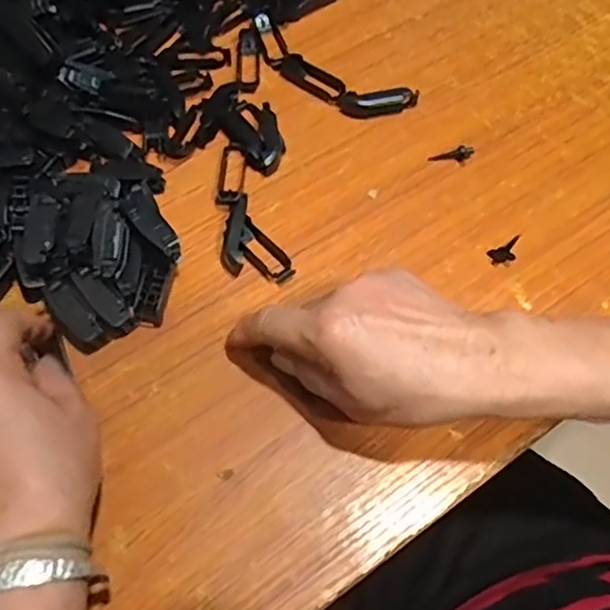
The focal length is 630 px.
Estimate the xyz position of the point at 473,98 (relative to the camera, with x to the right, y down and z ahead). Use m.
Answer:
(0.127, -0.156, 0.477)

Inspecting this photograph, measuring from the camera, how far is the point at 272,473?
35.7 cm

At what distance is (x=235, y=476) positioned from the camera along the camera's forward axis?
356 millimetres

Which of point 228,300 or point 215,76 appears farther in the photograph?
point 215,76

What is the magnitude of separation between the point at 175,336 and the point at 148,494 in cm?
9.6

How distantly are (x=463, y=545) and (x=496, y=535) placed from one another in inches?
1.00

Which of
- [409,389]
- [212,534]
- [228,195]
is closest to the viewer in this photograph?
[409,389]

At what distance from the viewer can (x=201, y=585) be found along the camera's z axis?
33.0 centimetres

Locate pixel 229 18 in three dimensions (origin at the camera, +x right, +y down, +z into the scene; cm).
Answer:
(-6.1, -23.2, 51.3)

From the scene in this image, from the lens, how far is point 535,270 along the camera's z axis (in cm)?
41.2

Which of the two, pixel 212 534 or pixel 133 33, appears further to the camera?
pixel 133 33

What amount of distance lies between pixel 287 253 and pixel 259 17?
0.701ft

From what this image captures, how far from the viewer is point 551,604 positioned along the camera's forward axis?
0.416 m

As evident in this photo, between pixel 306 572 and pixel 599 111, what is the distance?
1.262 feet

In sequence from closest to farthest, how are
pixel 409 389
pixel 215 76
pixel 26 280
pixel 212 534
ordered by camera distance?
pixel 409 389, pixel 212 534, pixel 26 280, pixel 215 76

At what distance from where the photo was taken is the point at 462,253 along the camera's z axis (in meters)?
0.421

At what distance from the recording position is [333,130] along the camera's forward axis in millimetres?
463

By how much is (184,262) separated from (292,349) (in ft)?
0.411

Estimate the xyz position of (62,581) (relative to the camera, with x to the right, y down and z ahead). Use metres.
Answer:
(-0.100, 0.114, 0.262)

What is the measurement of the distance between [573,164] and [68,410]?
1.230ft

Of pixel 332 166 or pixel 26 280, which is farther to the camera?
pixel 332 166

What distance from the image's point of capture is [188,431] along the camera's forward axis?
0.367 meters

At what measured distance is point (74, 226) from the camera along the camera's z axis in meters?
0.386
